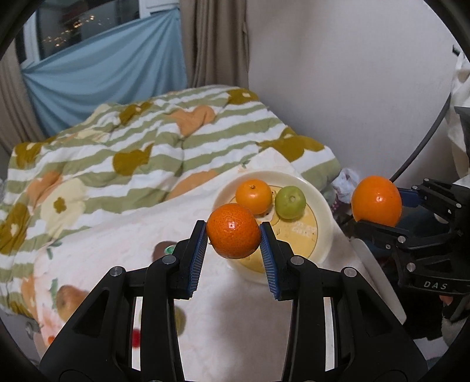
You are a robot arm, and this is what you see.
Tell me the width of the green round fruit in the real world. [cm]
5.0

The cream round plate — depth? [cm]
28.2

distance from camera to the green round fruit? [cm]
26.1

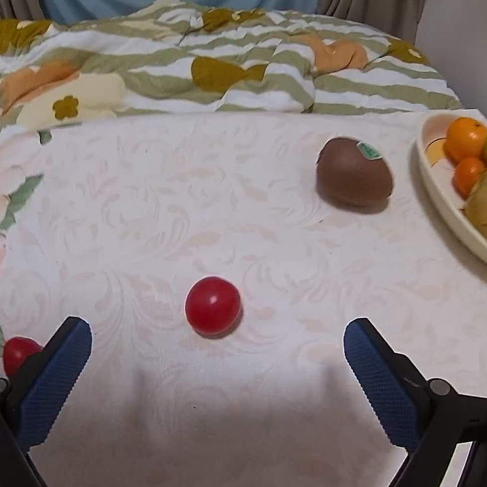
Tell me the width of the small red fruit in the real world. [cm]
3.2

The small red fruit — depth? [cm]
16.3

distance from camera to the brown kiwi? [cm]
19.8

